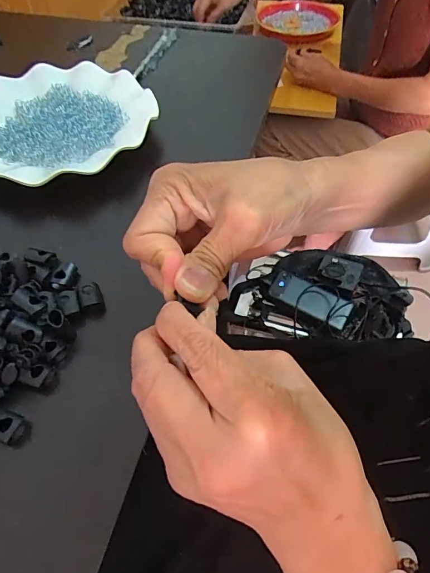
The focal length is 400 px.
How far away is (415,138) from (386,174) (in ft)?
0.19

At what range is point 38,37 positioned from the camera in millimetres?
491

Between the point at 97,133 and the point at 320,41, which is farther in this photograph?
the point at 320,41

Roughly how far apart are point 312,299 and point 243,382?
2.022 feet

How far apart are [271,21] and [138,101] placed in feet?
2.79

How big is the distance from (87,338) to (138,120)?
0.692 ft

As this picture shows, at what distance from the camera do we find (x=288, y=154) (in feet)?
3.15

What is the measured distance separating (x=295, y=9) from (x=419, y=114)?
0.50 meters

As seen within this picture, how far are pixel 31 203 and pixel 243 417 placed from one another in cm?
27.7

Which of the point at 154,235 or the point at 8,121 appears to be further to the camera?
the point at 8,121

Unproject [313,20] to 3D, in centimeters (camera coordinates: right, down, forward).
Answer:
(25.4, -68.6, 104.3)

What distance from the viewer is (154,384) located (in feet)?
0.52

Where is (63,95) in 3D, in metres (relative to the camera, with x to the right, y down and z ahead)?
(-0.153, -0.193, 0.405)

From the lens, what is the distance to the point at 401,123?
0.83 m

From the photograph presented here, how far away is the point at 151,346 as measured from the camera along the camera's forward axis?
0.583ft

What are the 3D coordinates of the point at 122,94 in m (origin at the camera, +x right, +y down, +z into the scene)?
(-0.090, -0.187, 0.391)

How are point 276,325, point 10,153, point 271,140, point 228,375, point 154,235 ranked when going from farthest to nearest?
point 271,140
point 276,325
point 10,153
point 154,235
point 228,375

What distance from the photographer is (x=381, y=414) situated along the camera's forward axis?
262 millimetres

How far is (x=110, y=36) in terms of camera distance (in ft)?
1.69

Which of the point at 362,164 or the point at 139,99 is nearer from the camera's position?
the point at 362,164

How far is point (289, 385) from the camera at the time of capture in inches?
6.81

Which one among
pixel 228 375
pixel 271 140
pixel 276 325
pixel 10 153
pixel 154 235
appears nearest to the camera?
pixel 228 375

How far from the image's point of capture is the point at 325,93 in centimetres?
84.6
